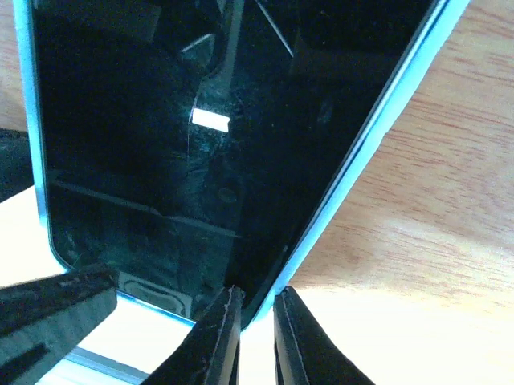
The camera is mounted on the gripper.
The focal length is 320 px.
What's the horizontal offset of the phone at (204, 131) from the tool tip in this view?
left by 0.4 inches
